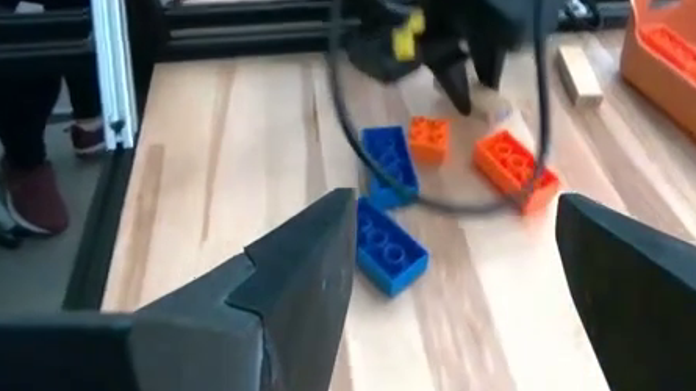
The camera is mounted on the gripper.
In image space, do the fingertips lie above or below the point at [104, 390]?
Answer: Above
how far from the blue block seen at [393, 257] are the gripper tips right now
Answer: Approximately 229 millimeters
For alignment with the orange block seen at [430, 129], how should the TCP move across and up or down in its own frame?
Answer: 2 millimeters to the right / 92 millimeters down
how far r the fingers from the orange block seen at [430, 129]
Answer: Approximately 302 millimeters
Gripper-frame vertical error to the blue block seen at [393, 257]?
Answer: 139 millimeters down
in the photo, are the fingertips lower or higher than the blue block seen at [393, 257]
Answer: Higher
